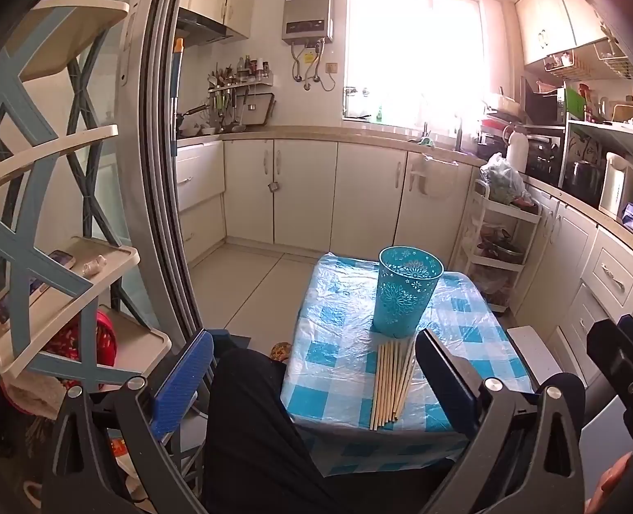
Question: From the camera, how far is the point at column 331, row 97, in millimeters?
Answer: 1572 millimeters.

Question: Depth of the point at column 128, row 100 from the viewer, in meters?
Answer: 0.237 meters.

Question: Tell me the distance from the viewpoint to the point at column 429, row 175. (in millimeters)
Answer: 1064 millimeters.

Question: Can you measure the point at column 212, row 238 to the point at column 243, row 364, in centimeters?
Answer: 135.2 centimeters.

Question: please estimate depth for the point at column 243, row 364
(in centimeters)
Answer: 36.4 centimeters.

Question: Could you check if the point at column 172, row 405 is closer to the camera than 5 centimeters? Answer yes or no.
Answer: No.

